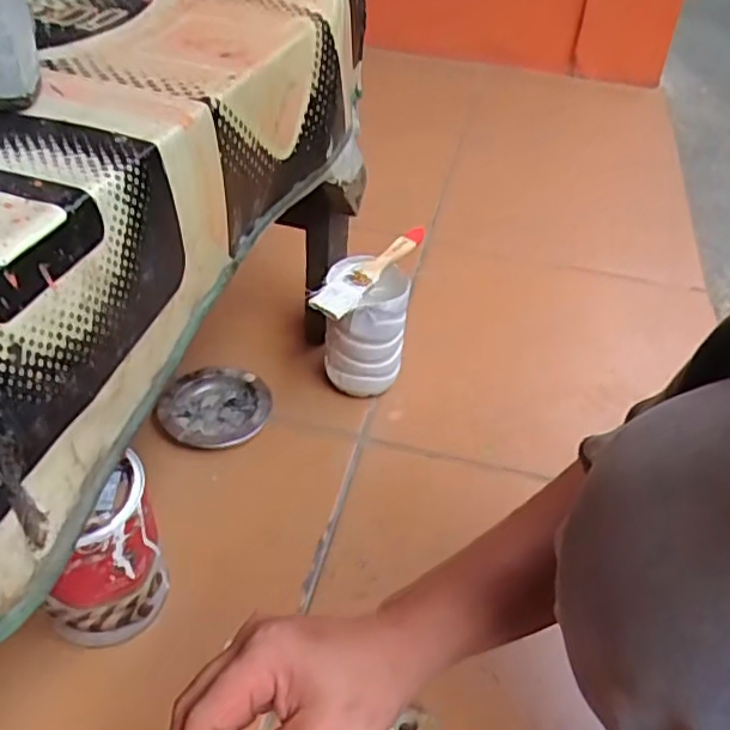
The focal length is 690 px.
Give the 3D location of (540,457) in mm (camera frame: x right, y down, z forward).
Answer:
(184, 97, 725)

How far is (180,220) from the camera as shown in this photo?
38.7 centimetres

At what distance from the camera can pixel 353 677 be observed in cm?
31.8

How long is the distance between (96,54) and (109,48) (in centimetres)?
1.7

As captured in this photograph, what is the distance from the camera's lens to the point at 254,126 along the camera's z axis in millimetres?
458

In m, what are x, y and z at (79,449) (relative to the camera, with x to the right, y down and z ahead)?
(-0.130, 0.039, 0.316)

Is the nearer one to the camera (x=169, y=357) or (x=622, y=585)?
(x=622, y=585)

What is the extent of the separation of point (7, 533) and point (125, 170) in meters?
0.173

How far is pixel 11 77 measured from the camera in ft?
1.148

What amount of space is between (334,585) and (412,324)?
35.6 centimetres

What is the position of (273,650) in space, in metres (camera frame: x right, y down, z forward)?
(-0.042, 0.130, 0.315)

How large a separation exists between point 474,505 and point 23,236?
1.642ft

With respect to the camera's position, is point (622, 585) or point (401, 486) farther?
point (401, 486)

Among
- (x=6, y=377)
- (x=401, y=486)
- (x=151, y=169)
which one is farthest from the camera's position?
(x=401, y=486)

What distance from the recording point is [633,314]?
984mm

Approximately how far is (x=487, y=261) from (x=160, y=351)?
73.7cm

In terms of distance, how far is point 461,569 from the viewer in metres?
0.369

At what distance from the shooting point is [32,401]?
283mm

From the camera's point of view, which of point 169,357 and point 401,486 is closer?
point 169,357

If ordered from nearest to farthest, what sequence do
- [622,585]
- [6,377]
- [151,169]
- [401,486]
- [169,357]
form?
[622,585]
[6,377]
[151,169]
[169,357]
[401,486]

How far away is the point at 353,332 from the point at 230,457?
174 millimetres

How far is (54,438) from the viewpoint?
0.978ft

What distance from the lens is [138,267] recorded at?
1.142 ft
